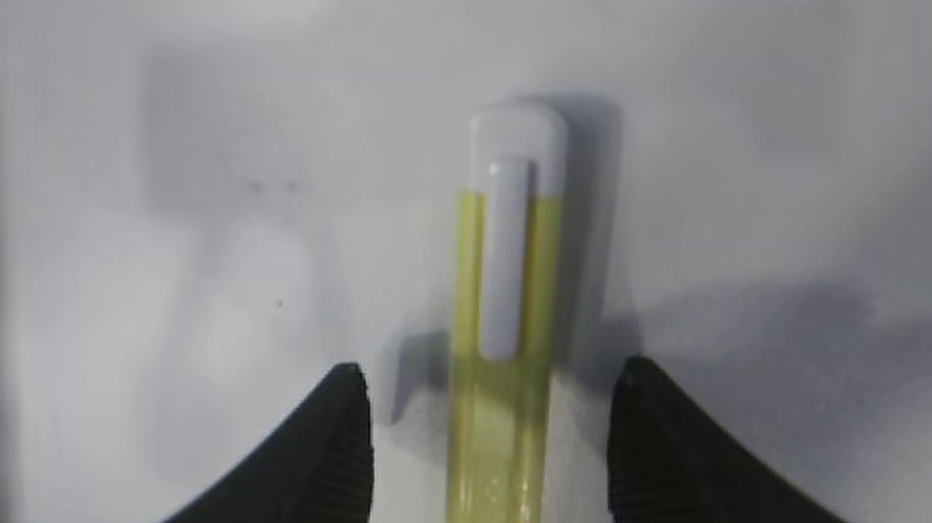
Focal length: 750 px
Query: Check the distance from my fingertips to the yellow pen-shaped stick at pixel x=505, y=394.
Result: 7 millimeters
